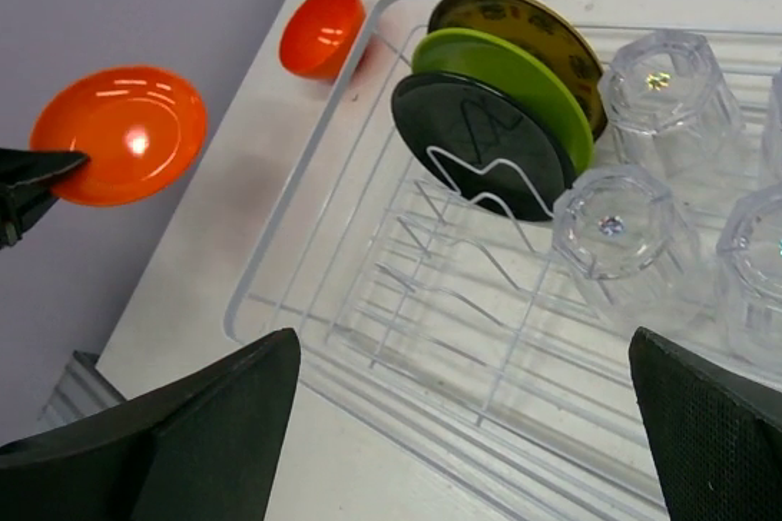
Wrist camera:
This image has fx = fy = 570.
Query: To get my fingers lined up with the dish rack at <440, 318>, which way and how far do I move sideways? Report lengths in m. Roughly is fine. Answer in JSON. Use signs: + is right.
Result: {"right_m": -0.02}
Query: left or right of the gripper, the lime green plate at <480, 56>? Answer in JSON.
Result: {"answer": "right"}
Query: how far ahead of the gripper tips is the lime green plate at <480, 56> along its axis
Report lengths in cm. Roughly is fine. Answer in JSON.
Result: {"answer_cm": 25}
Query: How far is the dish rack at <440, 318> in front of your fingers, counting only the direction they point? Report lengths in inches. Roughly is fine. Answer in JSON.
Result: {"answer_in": 7}
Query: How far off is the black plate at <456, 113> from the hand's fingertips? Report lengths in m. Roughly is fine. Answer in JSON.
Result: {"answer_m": 0.25}
